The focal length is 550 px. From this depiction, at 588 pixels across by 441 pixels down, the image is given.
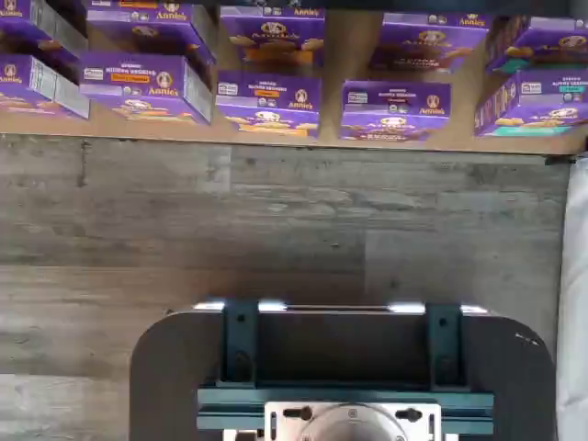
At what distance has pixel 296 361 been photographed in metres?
0.668

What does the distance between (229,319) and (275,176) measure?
1.353ft

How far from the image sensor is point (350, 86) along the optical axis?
2.391 feet

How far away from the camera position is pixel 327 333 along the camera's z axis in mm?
670

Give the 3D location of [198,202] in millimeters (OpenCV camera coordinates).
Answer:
(-188, -51, 1009)

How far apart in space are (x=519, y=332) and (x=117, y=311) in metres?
0.693

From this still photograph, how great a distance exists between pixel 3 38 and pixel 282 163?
474mm

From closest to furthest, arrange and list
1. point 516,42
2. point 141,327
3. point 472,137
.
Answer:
1. point 516,42
2. point 472,137
3. point 141,327

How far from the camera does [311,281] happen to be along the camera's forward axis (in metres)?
1.003

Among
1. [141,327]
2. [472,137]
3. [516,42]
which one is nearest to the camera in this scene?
[516,42]

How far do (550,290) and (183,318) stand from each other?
0.664 meters

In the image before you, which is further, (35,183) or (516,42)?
(35,183)

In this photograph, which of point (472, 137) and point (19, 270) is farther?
point (19, 270)

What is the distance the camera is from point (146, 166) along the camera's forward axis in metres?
1.010

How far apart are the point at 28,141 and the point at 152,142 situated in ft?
0.747

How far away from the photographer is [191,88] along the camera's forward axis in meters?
0.775

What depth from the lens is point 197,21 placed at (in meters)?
0.778

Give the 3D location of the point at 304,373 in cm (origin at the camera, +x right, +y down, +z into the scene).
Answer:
(0.3, 17.1, 66.6)

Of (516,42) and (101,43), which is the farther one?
(101,43)

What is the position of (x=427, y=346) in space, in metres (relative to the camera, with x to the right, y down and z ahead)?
(0.146, 0.134, 0.642)

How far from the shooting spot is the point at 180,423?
67.4 centimetres

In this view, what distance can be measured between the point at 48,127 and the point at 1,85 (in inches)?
8.19

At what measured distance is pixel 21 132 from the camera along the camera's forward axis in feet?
3.181
